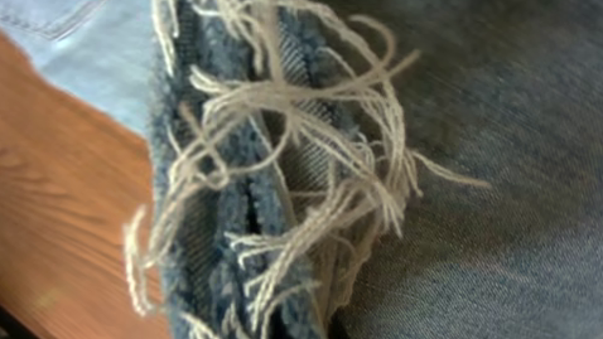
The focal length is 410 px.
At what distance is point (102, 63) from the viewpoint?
31.6cm

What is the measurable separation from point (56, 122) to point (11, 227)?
0.155 meters

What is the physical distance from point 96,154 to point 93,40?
0.107 metres

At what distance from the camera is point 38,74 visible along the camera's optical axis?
1.242ft

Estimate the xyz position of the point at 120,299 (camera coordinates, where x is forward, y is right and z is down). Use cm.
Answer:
(40.3, -18.0, 12.9)

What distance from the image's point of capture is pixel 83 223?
399 mm

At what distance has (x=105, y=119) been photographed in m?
0.357

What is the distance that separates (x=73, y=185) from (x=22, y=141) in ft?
0.257

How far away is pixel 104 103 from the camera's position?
0.320m

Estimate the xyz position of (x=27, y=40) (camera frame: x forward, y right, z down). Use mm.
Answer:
(334, -229, -108)

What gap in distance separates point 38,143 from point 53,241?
10.5cm

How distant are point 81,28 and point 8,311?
380 mm

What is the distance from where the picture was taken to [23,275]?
458mm

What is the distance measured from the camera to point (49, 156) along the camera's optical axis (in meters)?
0.396

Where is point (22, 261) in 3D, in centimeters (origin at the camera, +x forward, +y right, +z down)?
(45.3, -31.6, 10.4)

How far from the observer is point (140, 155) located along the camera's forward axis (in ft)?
1.153

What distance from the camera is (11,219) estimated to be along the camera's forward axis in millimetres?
444
